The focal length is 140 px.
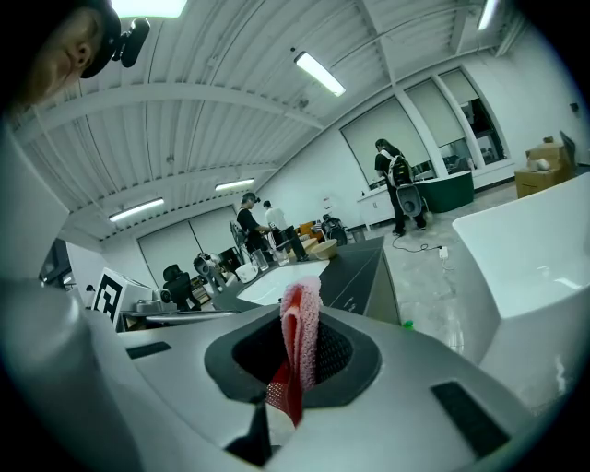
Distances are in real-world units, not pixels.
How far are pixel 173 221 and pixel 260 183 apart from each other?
3248mm

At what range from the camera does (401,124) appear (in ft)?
6.969

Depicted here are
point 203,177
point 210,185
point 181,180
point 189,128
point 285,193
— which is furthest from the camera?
point 285,193

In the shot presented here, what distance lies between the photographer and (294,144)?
3538mm

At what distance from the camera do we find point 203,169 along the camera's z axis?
2651 mm

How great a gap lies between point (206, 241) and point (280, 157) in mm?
3718

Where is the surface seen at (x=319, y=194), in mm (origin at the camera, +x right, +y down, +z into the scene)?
(697, -1234, 3955)

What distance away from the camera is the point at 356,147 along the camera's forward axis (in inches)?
116.53

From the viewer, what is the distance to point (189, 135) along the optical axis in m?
1.588

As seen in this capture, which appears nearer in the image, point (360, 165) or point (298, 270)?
point (298, 270)

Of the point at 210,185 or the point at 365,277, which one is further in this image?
the point at 210,185

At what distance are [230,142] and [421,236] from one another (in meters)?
3.746

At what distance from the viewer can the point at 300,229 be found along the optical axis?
14.763 feet

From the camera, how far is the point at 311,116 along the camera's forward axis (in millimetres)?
2532

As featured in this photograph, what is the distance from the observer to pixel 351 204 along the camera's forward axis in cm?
352.7

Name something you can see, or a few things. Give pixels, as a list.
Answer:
- folded pink cloth [301,331]

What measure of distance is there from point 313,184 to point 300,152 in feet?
3.489

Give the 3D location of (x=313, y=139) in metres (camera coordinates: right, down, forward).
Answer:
(0.510, -2.697, 3.422)
